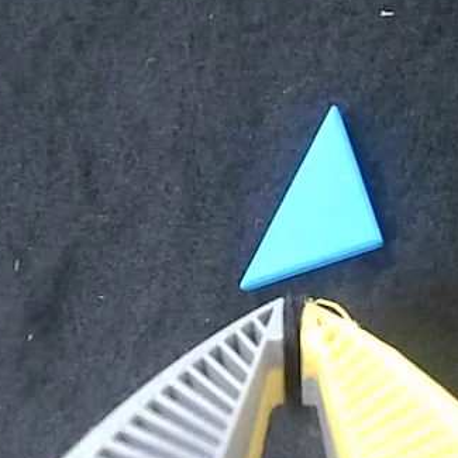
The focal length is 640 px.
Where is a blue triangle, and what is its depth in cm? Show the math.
Location: (319, 202)
Edges: (285, 196), (380, 245)
Size in the image = sqrt((380 - 285)^2 + (245 - 196)^2) = 107 px
True size ≈ 2.4 cm
Distance from the camera = focal length * true size / size in the image = 640 * 2.4 / 107 = 14.4 cm
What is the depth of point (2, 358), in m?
0.158
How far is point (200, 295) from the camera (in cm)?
15.1
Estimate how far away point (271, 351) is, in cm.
11.7
